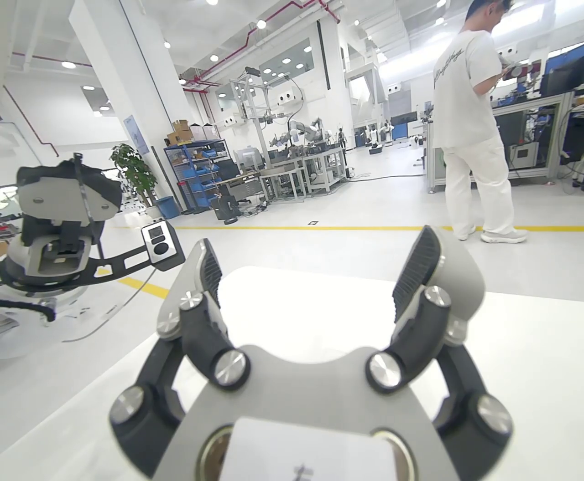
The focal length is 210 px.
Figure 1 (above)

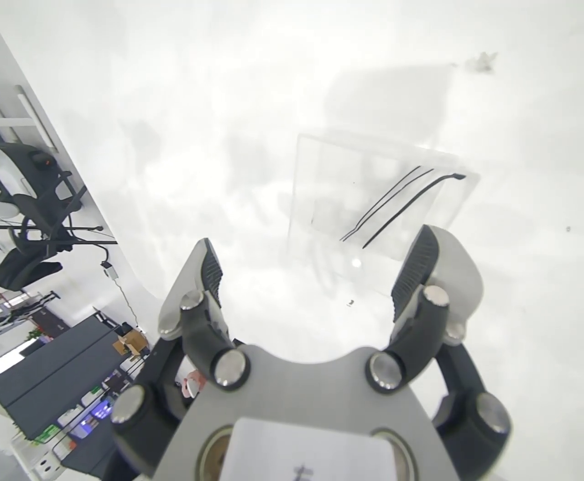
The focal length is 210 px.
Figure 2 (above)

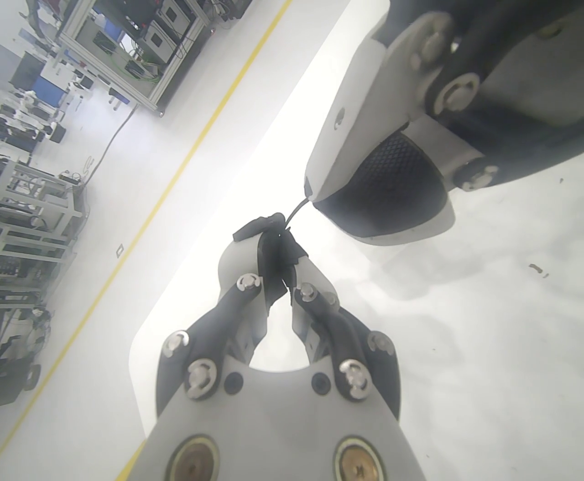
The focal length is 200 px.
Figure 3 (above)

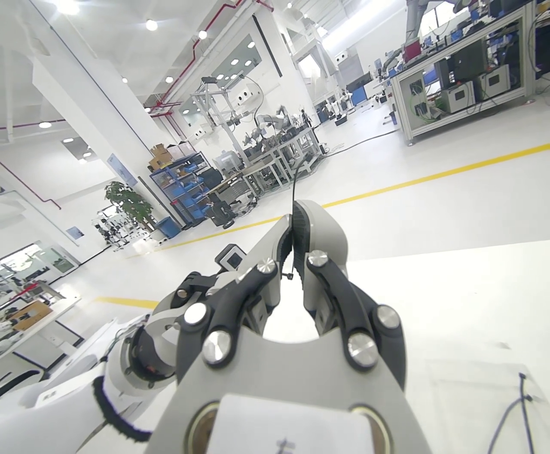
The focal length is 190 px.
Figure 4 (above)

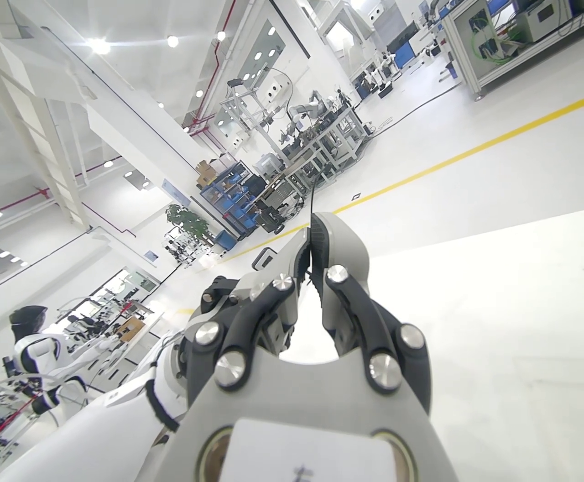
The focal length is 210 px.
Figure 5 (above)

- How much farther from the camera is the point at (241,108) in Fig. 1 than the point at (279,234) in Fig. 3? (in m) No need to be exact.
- 3.9 m
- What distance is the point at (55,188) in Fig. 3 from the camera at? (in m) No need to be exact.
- 3.0 m
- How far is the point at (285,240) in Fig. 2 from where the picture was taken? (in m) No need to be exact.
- 0.2 m
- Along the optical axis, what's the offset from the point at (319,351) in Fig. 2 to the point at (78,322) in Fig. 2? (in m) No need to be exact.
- 3.5 m
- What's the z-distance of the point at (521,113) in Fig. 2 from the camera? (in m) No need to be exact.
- 0.1 m
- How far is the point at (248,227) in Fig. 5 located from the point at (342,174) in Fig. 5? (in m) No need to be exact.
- 2.7 m
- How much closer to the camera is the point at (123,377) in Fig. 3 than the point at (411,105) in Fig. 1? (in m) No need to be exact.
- 4.3 m
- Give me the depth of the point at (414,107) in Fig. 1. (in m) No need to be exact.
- 5.6 m
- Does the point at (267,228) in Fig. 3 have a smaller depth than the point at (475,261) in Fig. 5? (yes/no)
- yes
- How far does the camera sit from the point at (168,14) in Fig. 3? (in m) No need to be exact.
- 2.1 m
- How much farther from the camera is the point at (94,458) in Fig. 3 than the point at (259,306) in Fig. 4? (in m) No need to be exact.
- 1.3 m
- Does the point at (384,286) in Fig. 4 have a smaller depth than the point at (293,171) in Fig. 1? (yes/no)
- yes
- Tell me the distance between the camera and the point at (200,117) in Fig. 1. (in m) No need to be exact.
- 6.2 m
